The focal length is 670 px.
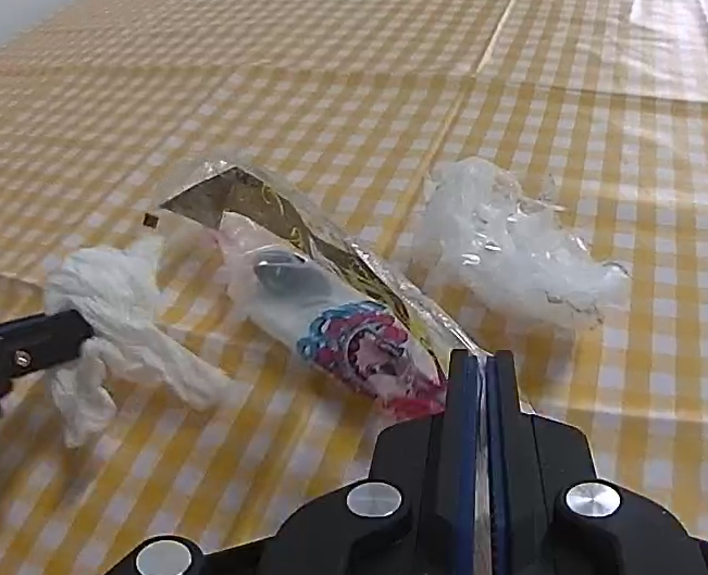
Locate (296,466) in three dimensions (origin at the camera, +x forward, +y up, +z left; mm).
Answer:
(249, -68, 23)

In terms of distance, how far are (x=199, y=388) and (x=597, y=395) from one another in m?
0.157

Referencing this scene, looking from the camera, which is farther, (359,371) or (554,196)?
(554,196)

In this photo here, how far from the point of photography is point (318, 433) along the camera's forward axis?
260 mm

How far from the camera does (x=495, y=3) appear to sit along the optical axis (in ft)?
1.907

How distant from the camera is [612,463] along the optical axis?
22.7 cm

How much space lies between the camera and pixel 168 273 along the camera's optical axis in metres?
0.344

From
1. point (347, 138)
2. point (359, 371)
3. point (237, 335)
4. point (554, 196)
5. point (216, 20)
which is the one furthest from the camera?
point (216, 20)

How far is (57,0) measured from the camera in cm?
82.1

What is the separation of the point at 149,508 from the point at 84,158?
11.71 inches

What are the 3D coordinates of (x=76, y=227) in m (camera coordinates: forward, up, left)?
(0.385, 0.032, 0.172)

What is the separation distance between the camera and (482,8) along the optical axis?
0.574 metres

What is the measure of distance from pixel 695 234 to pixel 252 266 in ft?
0.727

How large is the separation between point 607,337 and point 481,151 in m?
0.164

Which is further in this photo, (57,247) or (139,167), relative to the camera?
(139,167)

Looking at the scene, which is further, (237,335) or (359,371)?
(237,335)

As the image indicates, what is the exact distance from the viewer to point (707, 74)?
17.29 inches

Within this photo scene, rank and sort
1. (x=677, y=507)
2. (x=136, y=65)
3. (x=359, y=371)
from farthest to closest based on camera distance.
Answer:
(x=136, y=65) > (x=359, y=371) > (x=677, y=507)

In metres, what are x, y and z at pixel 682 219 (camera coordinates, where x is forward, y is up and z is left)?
(0.321, 0.034, -0.173)

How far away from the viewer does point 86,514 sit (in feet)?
0.792

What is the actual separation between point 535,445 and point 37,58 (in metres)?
0.718

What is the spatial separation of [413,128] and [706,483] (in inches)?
11.39

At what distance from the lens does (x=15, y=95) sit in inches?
22.59
